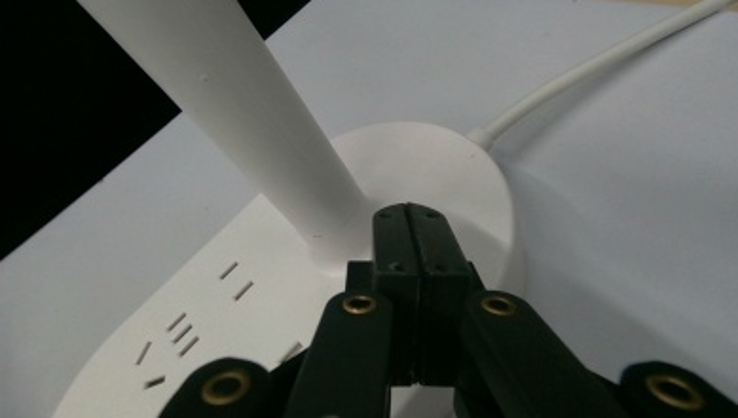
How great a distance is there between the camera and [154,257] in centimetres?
22.2

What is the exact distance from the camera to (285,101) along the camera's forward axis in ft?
0.294

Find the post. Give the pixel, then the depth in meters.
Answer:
(276,158), 0.095 meters

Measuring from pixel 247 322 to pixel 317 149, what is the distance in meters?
0.064

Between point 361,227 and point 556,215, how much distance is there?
0.240 feet

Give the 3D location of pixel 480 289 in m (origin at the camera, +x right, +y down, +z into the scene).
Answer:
(0.022, 0.016, 0.080)

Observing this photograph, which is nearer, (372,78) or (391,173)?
(391,173)

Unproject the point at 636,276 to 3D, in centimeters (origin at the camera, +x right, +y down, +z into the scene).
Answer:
(7.9, 2.0, 12.3)

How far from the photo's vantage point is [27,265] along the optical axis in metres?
0.274

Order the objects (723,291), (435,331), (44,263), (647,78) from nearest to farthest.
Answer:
(435,331) → (723,291) → (647,78) → (44,263)

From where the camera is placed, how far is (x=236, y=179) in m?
0.233

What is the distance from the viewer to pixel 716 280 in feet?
0.373

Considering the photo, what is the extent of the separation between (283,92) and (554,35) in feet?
0.538

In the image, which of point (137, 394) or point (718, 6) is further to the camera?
point (718, 6)

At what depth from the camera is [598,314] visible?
0.121m

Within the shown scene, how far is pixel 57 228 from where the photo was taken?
28.7 cm

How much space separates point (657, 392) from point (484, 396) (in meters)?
0.023

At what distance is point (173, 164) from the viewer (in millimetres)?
274
